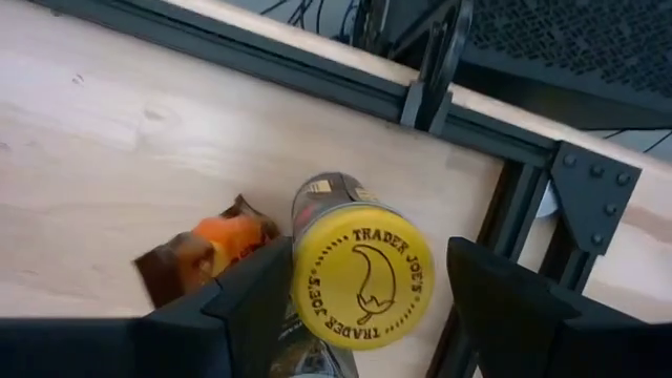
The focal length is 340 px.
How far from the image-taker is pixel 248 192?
0.677ft

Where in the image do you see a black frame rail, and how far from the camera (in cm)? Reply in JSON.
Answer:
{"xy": [315, 79], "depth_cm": 18.7}

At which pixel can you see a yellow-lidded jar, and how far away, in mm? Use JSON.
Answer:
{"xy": [362, 275], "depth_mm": 101}

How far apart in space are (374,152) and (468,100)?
0.067 m

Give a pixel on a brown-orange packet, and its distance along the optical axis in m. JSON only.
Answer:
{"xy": [205, 250], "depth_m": 0.113}

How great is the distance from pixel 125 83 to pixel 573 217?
277mm

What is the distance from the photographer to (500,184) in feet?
0.731

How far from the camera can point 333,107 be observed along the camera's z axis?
0.203m

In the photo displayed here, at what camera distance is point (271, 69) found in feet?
0.603

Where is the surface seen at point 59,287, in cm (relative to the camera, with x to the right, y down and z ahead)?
(-16.7, 5.9, 20.3)

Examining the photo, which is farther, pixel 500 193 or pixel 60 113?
pixel 500 193

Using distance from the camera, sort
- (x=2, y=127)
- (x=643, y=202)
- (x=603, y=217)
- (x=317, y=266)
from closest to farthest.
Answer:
(x=317, y=266) < (x=2, y=127) < (x=603, y=217) < (x=643, y=202)

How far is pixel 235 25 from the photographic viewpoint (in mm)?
182

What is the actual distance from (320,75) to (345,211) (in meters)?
0.111

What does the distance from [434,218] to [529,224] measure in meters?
0.058

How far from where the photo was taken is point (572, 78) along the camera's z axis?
0.503 metres

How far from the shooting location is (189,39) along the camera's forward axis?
176 millimetres

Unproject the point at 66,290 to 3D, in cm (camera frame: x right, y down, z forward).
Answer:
(-16.4, 6.1, 20.4)

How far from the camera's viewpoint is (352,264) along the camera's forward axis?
10.0cm
